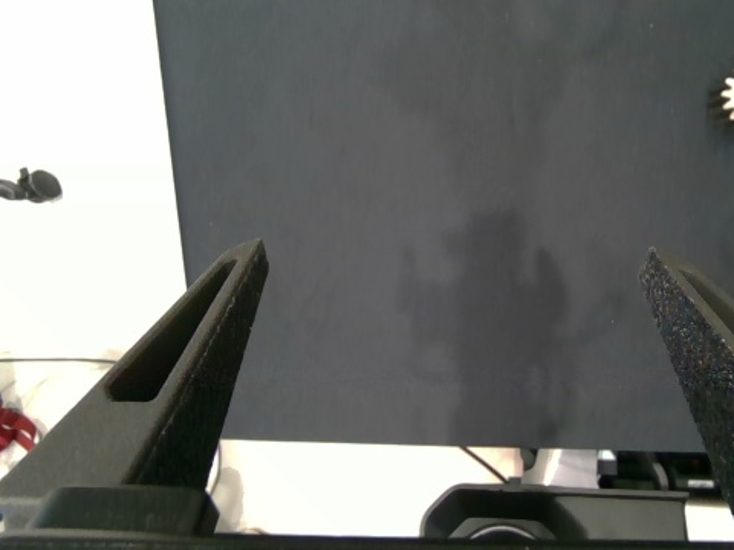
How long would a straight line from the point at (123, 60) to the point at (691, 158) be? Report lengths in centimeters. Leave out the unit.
46.3

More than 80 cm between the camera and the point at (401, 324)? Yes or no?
no

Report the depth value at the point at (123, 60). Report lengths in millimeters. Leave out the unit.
437

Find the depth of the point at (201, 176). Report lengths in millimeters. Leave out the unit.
434

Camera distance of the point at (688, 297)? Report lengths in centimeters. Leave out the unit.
9.7

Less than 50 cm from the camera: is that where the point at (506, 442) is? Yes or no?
yes

